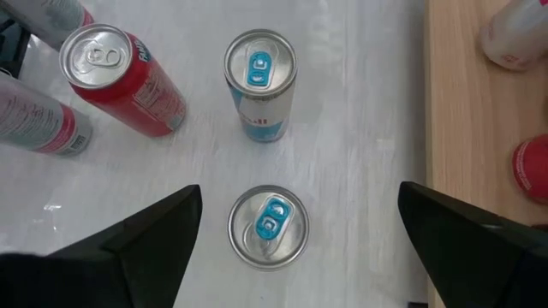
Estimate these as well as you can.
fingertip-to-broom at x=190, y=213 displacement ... Broom not found.
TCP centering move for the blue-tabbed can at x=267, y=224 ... 15 mm left / 45 mm down.
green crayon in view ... N.
